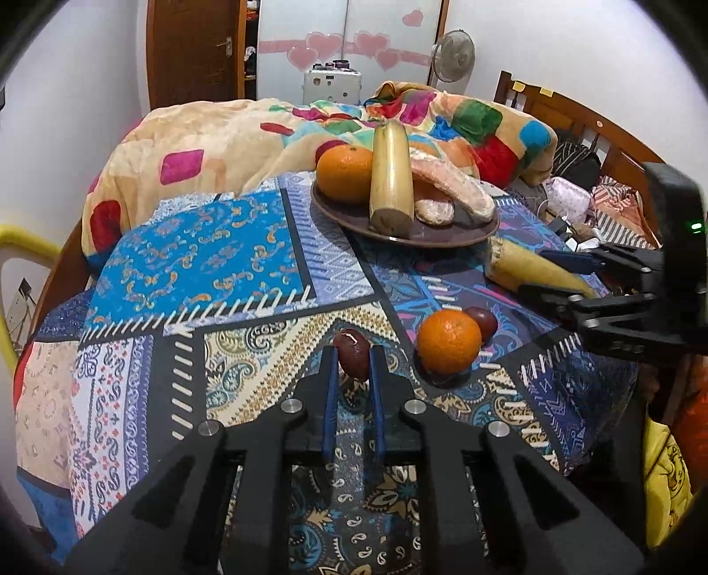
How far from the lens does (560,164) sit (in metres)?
0.81

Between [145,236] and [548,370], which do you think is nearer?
[548,370]

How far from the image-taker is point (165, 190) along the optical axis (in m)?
0.39

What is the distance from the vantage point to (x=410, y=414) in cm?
7.5

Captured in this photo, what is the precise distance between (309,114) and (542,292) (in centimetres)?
90.7

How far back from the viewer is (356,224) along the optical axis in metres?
0.23

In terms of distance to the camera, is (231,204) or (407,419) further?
(231,204)

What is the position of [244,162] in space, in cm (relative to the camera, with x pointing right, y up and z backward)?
(-20.1, 22.4, -43.3)

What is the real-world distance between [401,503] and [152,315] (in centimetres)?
19.7

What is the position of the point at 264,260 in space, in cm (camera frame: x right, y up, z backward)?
(-7.1, 1.9, -20.6)

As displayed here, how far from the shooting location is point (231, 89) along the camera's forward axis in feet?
5.74

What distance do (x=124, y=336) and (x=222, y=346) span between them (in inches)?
3.34

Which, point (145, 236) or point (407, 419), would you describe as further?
point (145, 236)

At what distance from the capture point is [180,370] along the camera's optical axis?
13.3 cm

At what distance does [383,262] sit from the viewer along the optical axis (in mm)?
214

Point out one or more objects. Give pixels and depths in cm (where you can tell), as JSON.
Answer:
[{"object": "patterned counter", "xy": [221, 310], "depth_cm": 16.9}, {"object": "dark red date", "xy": [353, 359], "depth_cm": 11.9}, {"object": "plate", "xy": [460, 235]}]

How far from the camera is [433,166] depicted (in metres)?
0.25

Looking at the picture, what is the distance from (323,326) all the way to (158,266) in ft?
0.53
